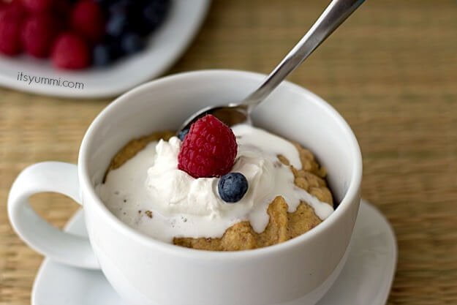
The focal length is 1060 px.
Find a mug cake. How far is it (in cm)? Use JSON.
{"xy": [216, 187], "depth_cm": 38.2}
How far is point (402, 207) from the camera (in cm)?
47.7
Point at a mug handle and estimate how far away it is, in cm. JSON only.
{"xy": [39, 225], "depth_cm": 41.4}
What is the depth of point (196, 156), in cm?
38.3
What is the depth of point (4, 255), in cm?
45.6
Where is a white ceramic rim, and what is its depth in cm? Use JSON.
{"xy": [216, 254], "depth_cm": 34.7}
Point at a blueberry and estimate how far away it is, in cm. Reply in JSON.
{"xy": [232, 186], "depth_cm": 37.3}
